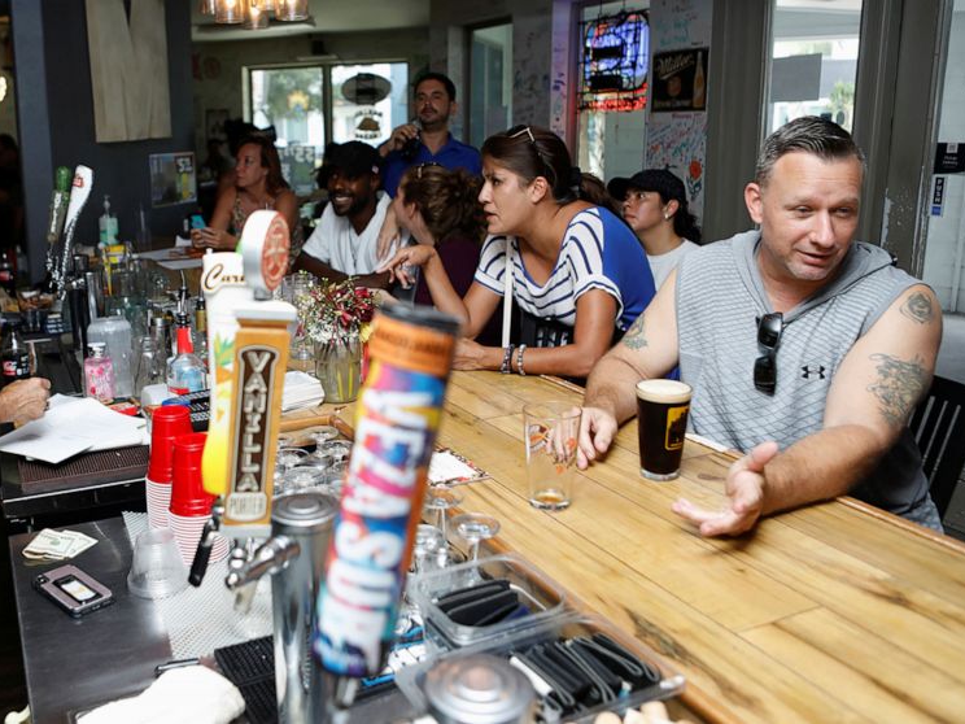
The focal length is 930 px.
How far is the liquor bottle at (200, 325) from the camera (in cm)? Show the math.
Opposite edges: (200, 295), (203, 360)
True size: about 21.9 cm
Size in pixels = sqrt((203 - 200)^2 + (360 - 295)^2) = 65 px
Depth = focal length * true size / size in pixels = 930 * 21.9 / 65 = 313.3 cm
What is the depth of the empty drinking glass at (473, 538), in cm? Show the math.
Opposite edges: (472, 512), (472, 583)
True size: about 11.5 cm
Size in pixels = 583 - 512 = 71 px
Depth = focal length * true size / size in pixels = 930 * 11.5 / 71 = 150.6 cm
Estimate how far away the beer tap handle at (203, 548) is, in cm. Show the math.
Opposite edges: (219, 499), (193, 587)
True size: about 10.0 cm
Size in pixels = sqrt((219 - 193)^2 + (587 - 499)^2) = 92 px
Depth = focal length * true size / size in pixels = 930 * 10.0 / 92 = 101.1 cm
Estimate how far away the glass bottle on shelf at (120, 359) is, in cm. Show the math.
Opposite edges: (108, 316), (116, 398)
True size: about 25.6 cm
Size in pixels = sqrt((116 - 108)^2 + (398 - 316)^2) = 82 px
Depth = focal length * true size / size in pixels = 930 * 25.6 / 82 = 290.3 cm
